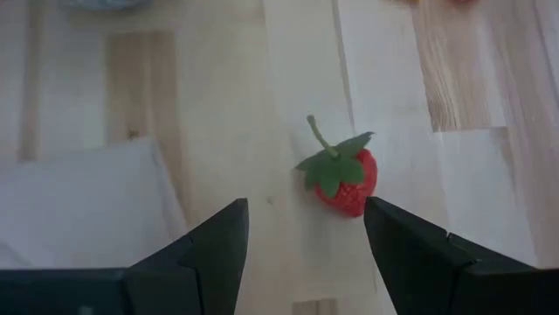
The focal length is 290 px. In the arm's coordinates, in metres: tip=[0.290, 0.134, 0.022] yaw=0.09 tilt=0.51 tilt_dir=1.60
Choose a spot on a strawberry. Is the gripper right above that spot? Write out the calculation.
Strawberry: at (343, 178)
Going straight down, the gripper lands at: (298, 206)
Error right in the image ≈ 0.021 m
Error up in the image ≈ 0.013 m
Image right, in the arm's axes = (cos(yaw), sin(yaw)) = (cos(0.09), sin(0.09)) = (0.996, 0.090)
Image up, in the arm's axes = (-sin(yaw), cos(yaw)) = (-0.090, 0.996)
Move = error right · image right + error up · image up = 0.021 · (0.996, 0.090) + 0.013 · (-0.090, 0.996) = (0.020, 0.015) m
Goal = tip + move = (0.290, 0.134) + (0.020, 0.015) = (0.310, 0.149) m
Length of the move = √(0.020² + 0.015²) = 0.025 m
Lined up (within 0.02 m)? 0.025 ≥ 0.02, so no
